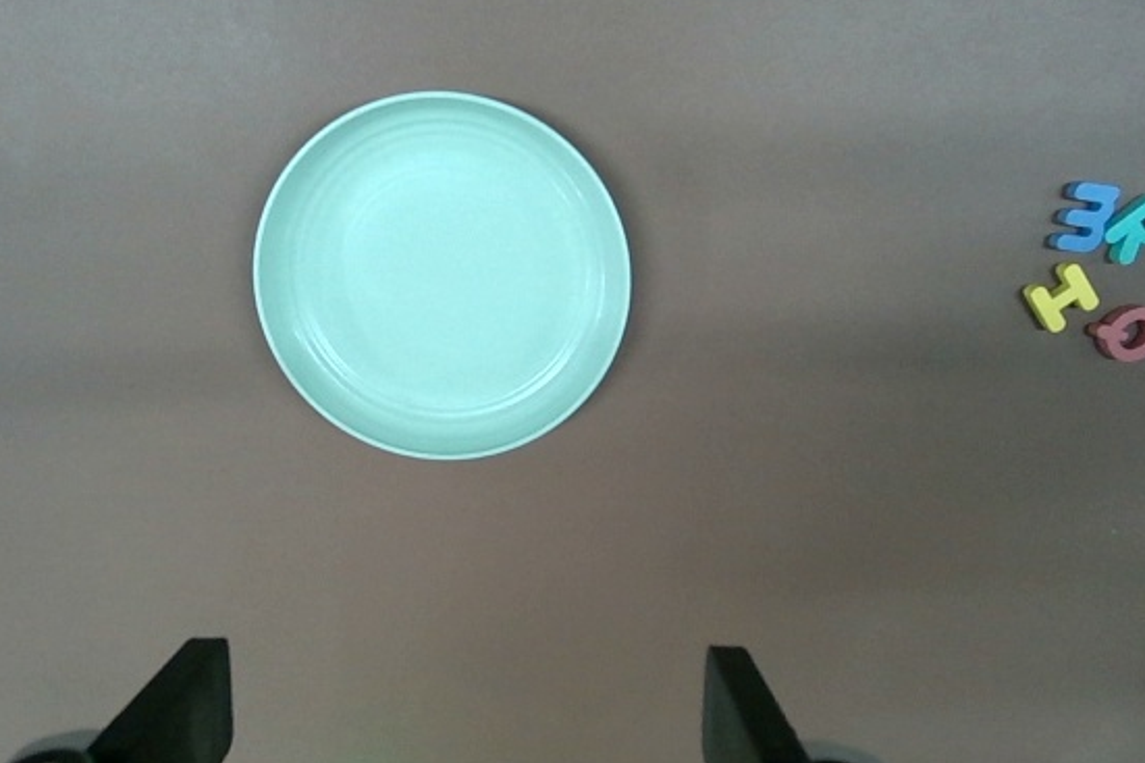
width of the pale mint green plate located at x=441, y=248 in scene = 19.7 cm
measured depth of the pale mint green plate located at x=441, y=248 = 44.1 cm
